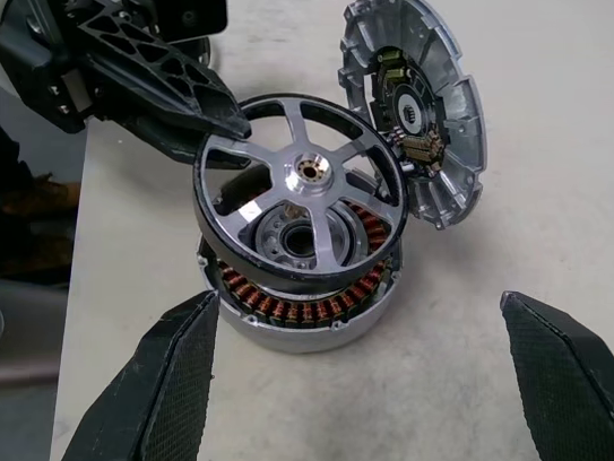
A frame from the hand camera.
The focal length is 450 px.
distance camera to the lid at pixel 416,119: 153 mm
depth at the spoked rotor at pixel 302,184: 156 mm
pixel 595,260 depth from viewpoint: 211 mm
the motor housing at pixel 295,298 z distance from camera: 169 mm
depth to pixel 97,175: 233 mm
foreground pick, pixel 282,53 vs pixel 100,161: pixel 100,161
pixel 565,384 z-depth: 75 mm
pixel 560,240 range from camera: 218 mm
